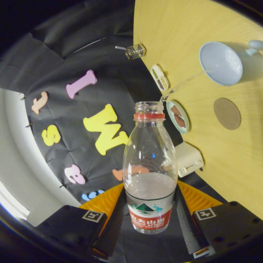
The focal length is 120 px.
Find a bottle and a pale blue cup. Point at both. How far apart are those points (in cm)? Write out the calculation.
Bottle: pixel (150, 168), depth: about 10.1 cm
Pale blue cup: pixel (226, 64), depth: about 9.6 cm
Gap across the image: about 16.2 cm
Depth gap = 10.1 - 9.6 = 0.5 cm
Straight-line distance = sqrt(gap across the image^2 + depth gap^2) = sqrt(16.2^2 + 0.5^2) = 16.2 cm
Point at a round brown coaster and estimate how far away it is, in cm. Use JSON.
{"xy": [227, 113], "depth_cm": 26.4}
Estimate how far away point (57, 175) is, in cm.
99.7
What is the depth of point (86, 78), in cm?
76.0
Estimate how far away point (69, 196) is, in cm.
108.4
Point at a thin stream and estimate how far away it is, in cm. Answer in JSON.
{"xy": [184, 83], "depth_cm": 39.8}
